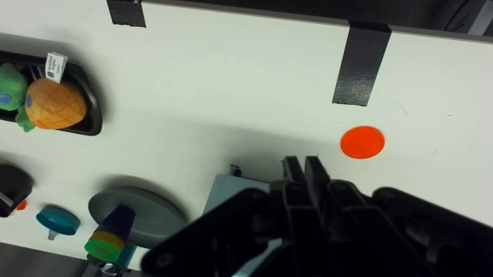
- Next: the flat orange disk or the grey plate, which is closer to the camera? Use a full sentence.
- For the flat orange disk versus the grey plate, closer to the camera is the flat orange disk.
- Is the teal dish nearer the camera than the orange pineapple plush @ (56, 104), or is it the reverse? Use a full sentence.
- Measured from the camera, the closer of the teal dish and the orange pineapple plush @ (56, 104) is the orange pineapple plush.
- 4 cm wide hole, the flat orange disk pass or not
Answer yes or no.
- No
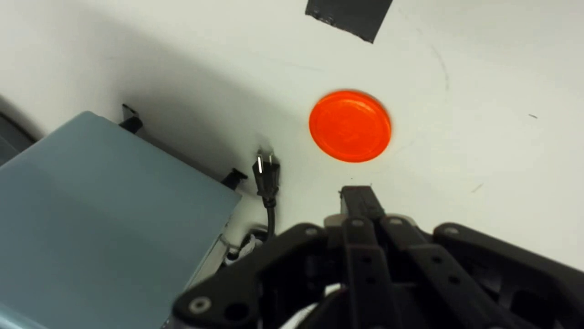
- 4 cm wide hole, the orange disc pass or not
Answer yes or no.
- No
